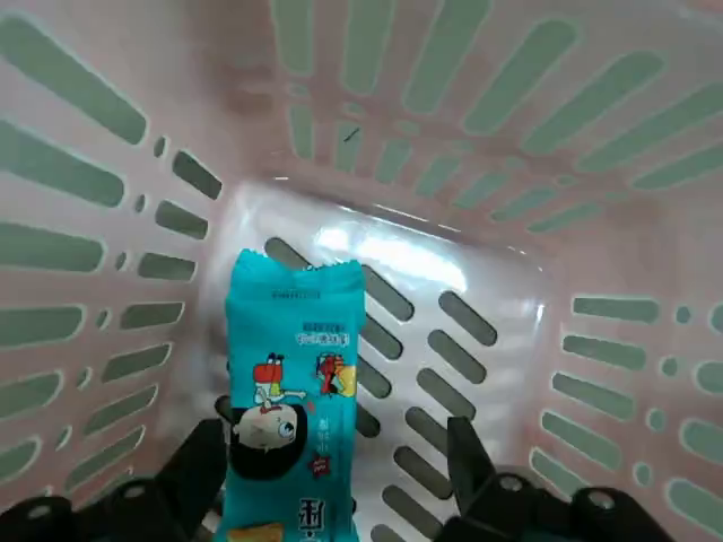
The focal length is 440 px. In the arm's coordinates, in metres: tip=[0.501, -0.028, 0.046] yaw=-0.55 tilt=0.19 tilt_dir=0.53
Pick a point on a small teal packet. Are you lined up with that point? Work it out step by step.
Small teal packet: pixel (293, 394)
Where the gripper would land: (338, 420)
Gap right in the picture ≈ -0.017 m
Gap up in the picture ≈ 0.011 m
Picture right, in the arm's axes = (cos(yaw), sin(yaw)) = (cos(-0.55), sin(-0.55)) = (0.853, -0.523)
Picture up, in the arm's axes = (-sin(yaw), cos(yaw)) = (0.523, 0.853)
Move = gap right × picture right + gap up × picture up = -0.017 × (0.853, -0.523) + 0.011 × (0.523, 0.853) = (-0.009, 0.018) m
Goal = tip + move = (0.501, -0.028) + (-0.009, 0.018) = (0.492, -0.010) m
Distance to move = √((-0.009)² + 0.018²) = 0.02012 m
Lined up (within 0.02 m)? 0.02012 ≥ 0.02, so no
